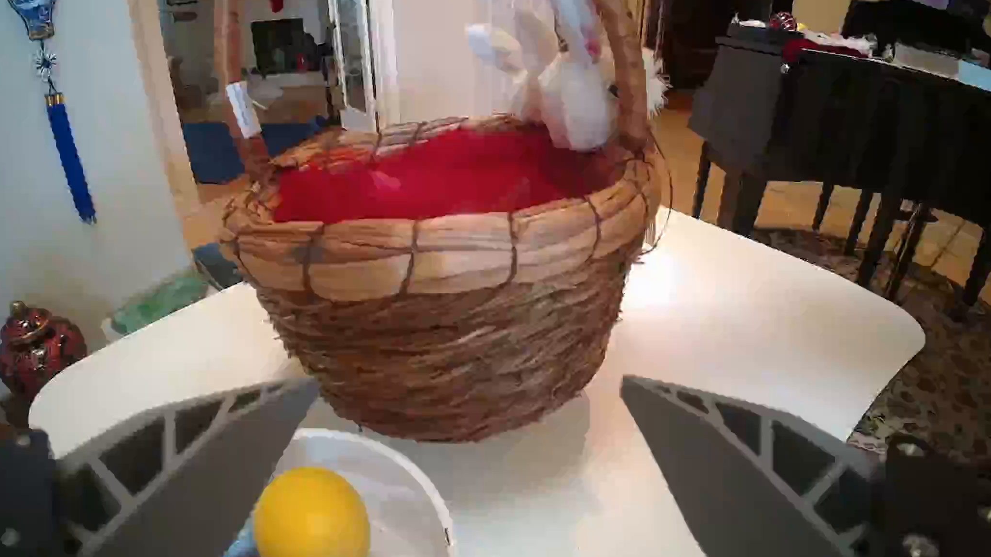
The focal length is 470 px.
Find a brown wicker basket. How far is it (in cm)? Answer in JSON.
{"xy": [457, 325], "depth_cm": 18.6}
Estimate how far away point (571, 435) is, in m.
0.278
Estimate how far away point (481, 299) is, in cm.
17.9
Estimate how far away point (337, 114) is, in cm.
441.6
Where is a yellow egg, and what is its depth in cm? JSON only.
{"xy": [312, 524], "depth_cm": 15.0}
